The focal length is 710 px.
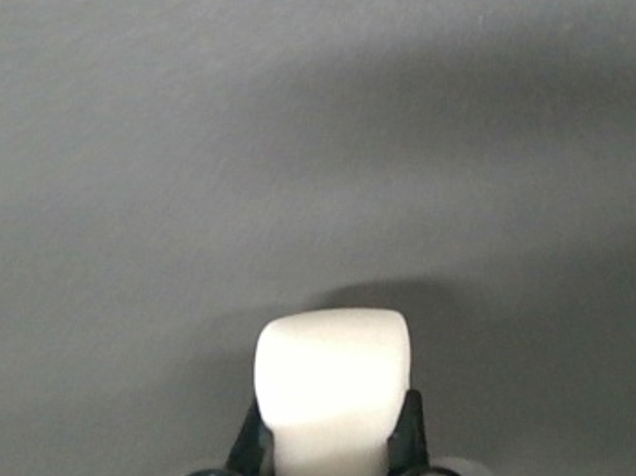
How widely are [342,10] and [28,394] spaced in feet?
0.446

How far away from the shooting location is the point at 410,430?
0.142 metres

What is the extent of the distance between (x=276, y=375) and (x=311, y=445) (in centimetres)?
1.5

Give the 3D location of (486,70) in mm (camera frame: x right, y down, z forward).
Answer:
(40, -40, 165)

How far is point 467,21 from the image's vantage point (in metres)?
0.162

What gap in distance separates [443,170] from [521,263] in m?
0.032

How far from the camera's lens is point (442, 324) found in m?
0.187

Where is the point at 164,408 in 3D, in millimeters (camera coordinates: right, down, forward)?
(-42, 47, 204)

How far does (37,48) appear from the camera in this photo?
176 mm

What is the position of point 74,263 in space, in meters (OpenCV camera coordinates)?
(-0.063, 0.006, 0.193)

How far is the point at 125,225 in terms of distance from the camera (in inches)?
7.41

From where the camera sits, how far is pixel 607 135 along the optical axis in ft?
0.544

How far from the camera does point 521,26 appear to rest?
6.31 inches

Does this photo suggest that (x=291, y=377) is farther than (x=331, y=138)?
No

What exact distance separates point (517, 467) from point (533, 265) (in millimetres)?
60

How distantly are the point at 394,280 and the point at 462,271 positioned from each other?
0.058 feet

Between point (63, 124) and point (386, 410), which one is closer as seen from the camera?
point (386, 410)

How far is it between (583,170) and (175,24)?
105mm

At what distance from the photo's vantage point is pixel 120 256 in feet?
0.627

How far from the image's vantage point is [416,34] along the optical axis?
0.164 m

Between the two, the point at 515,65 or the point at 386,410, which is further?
the point at 515,65
